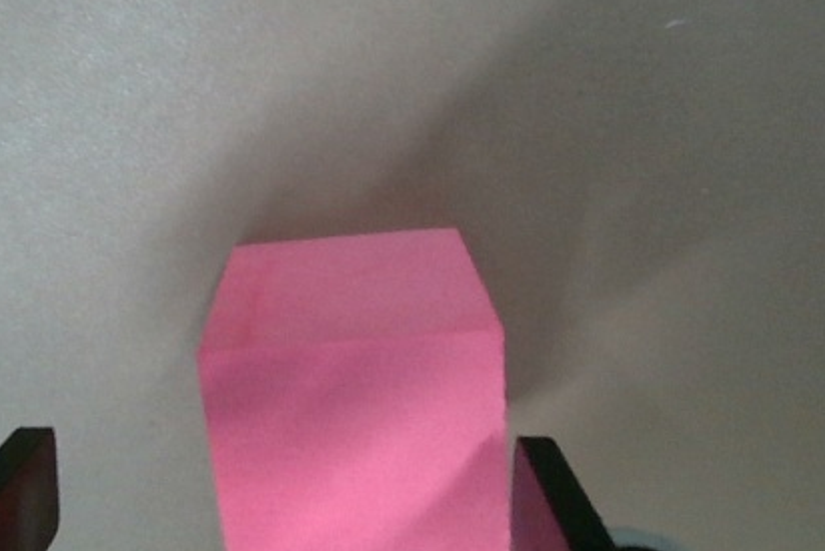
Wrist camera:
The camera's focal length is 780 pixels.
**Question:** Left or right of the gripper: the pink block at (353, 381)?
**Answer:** Right

